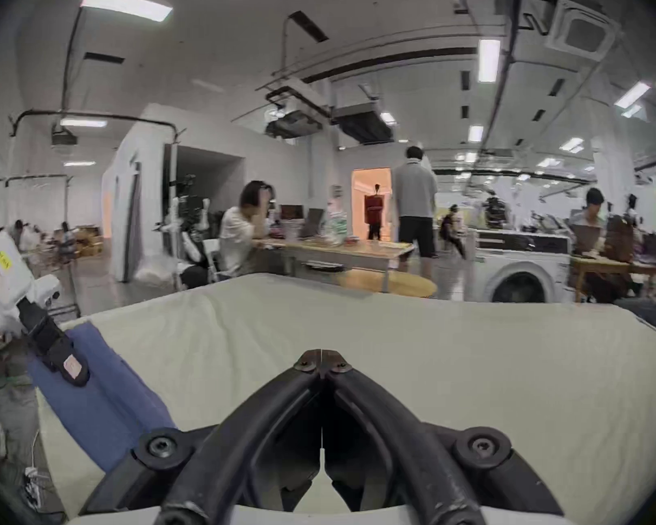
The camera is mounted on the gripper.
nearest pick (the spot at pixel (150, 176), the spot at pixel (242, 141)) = spot at pixel (150, 176)
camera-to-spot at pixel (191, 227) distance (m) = 2.68
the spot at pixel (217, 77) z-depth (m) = 3.61
